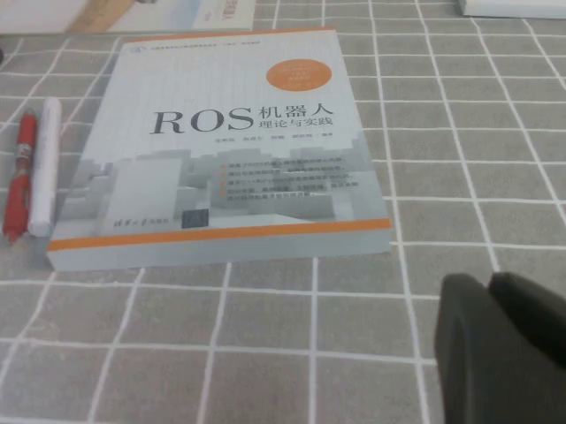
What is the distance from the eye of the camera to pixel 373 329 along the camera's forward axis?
0.26m

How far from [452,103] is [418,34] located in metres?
0.12

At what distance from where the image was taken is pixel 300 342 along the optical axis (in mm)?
257

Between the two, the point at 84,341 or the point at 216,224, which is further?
the point at 216,224

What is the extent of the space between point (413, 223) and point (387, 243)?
0.03 m

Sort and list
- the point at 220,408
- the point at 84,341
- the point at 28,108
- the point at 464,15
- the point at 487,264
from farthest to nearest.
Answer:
the point at 464,15 > the point at 28,108 > the point at 487,264 > the point at 84,341 > the point at 220,408

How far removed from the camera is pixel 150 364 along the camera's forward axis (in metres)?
0.25

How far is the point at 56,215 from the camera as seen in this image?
0.33m

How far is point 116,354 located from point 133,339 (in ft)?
0.03

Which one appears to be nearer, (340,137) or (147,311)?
(147,311)

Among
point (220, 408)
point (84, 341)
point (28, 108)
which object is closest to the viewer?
point (220, 408)

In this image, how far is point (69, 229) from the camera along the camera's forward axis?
0.30 meters

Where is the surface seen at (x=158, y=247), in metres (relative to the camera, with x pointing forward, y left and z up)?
(0.290, 0.063, -0.016)

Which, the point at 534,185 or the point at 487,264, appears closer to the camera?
the point at 487,264

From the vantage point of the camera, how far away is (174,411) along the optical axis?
0.23 m

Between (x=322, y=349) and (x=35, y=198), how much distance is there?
0.20m

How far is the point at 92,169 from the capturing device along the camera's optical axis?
339mm

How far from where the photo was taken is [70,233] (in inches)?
11.68

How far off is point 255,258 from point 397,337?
8.8cm

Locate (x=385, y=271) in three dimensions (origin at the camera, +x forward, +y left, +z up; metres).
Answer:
(0.287, -0.059, -0.029)

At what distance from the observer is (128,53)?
1.512 ft

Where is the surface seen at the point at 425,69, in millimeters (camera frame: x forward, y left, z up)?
(450, -125, 125)

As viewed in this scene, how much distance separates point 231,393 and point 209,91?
0.24 meters
